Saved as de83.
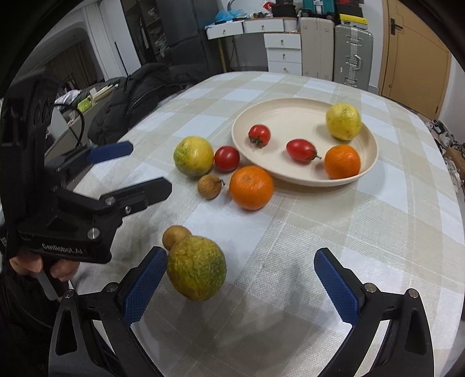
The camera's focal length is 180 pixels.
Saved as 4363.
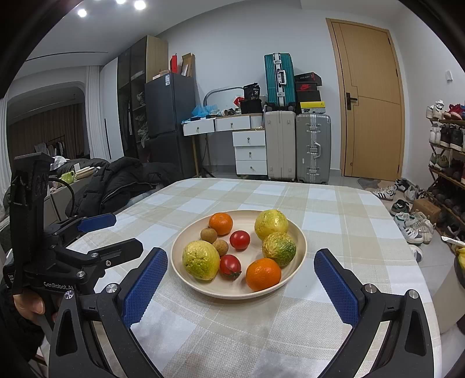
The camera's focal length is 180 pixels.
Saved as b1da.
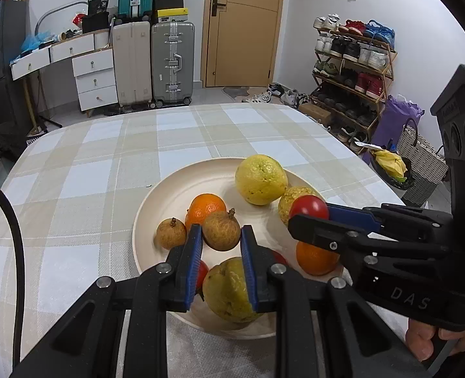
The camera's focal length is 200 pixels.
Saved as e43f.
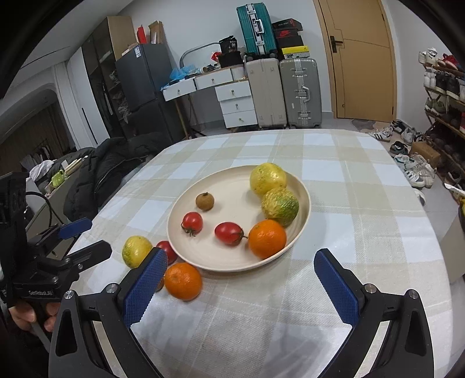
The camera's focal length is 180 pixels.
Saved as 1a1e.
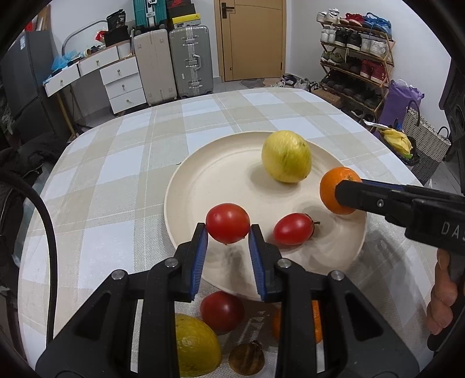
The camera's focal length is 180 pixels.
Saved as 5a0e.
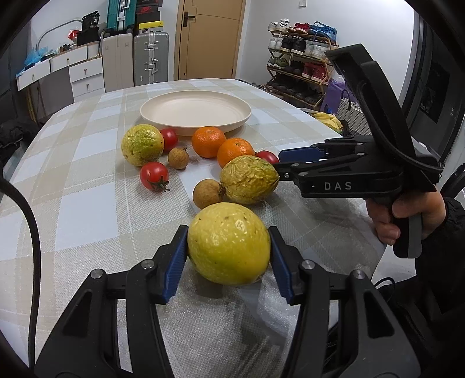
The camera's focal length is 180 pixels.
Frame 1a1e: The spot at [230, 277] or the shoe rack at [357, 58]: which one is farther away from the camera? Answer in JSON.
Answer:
{"result": "shoe rack at [357, 58]"}
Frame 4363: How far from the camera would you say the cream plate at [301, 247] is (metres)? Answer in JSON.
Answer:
{"result_m": 0.245}
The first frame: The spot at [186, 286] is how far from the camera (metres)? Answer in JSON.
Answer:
{"result_m": 0.102}
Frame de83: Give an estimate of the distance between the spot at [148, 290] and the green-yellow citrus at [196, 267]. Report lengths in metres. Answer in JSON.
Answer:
{"result_m": 0.036}
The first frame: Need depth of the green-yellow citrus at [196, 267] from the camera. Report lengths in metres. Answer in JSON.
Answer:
{"result_m": 0.105}
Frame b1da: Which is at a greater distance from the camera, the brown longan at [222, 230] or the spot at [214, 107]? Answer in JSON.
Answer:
{"result": "spot at [214, 107]"}
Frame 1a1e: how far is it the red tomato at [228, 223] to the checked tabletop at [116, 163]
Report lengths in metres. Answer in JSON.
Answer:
{"result_m": 0.275}
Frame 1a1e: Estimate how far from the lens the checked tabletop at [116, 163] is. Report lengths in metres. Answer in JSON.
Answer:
{"result_m": 0.283}
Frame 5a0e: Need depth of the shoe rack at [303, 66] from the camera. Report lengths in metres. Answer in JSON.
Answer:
{"result_m": 1.491}
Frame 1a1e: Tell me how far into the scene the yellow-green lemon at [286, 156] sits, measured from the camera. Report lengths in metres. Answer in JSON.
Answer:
{"result_m": 0.184}
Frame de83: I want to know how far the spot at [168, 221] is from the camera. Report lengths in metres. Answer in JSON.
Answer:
{"result_m": 0.187}
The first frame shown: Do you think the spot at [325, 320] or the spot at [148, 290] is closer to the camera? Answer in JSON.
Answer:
{"result": "spot at [148, 290]"}
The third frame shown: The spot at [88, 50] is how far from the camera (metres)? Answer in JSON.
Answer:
{"result_m": 1.070}
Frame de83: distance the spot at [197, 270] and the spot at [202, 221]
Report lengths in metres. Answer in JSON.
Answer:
{"result_m": 0.080}
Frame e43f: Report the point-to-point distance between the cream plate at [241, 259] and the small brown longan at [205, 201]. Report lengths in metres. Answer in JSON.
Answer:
{"result_m": 0.110}
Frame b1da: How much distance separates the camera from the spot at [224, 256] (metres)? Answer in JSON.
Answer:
{"result_m": 0.202}
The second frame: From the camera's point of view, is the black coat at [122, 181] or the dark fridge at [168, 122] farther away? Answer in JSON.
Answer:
{"result": "dark fridge"}
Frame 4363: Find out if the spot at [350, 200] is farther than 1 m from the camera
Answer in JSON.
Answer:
{"result": false}
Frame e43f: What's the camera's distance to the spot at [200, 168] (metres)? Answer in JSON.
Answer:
{"result_m": 0.413}
